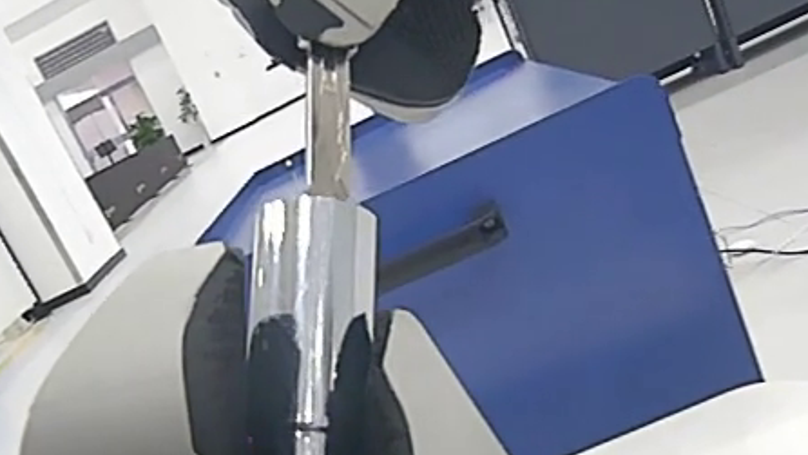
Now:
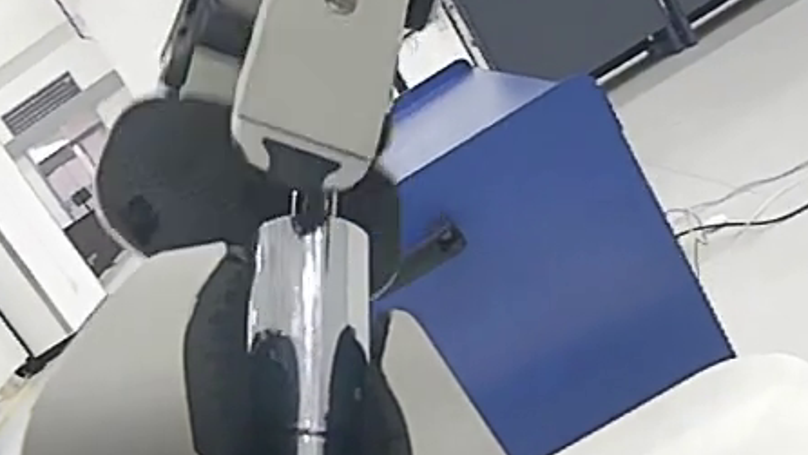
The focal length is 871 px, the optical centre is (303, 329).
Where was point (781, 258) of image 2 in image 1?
[806, 290]
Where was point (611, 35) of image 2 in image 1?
[658, 48]
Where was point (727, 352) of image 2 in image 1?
[756, 375]
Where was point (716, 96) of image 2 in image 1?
[756, 121]
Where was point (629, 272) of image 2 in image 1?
[669, 281]
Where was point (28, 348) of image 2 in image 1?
[36, 293]
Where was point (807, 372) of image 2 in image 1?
out of view
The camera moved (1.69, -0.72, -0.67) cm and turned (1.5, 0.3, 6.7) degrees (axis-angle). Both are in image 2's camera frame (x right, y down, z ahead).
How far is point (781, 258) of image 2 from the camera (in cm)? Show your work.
Match in image 1: (806, 290)
Lens distortion: too large to triangulate
Estimated depth ≈ 196.2 cm
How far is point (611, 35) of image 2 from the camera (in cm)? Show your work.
Match in image 1: (658, 48)
Lens distortion: small
With the camera's turn undone = (658, 48) rotated by (-1.5, -0.3, -6.7) degrees = (616, 35)
Shift in x = 616 - 611 = 5 px, too small to triangulate
Estimated depth ≈ 395.0 cm
